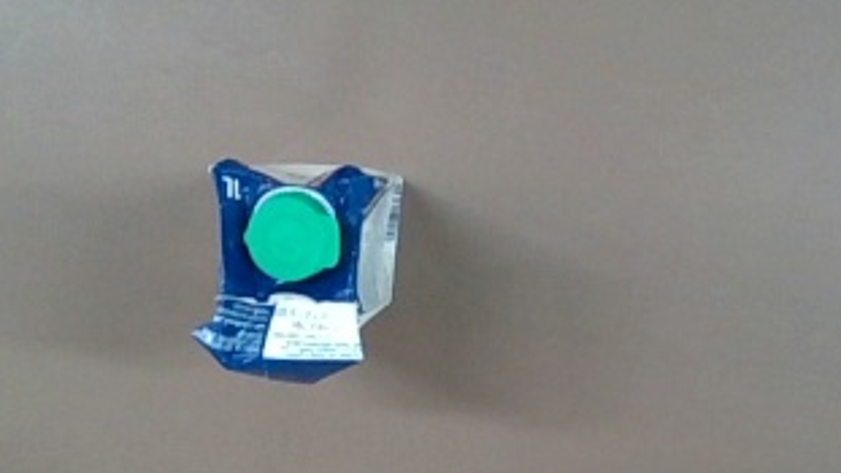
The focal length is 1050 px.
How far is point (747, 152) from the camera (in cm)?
56.5
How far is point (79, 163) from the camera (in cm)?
57.1
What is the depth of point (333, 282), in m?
0.380
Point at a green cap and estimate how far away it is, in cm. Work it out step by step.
Position in the image: (293, 236)
Endpoints: (274, 189), (309, 277)
Size in the image = sqrt((309 - 274)^2 + (277 - 189)^2) = 95 px
Actual size: about 3.4 cm
Depth = focal length * actual size / size in the image = 1050 * 3.4 / 95 = 37.6 cm
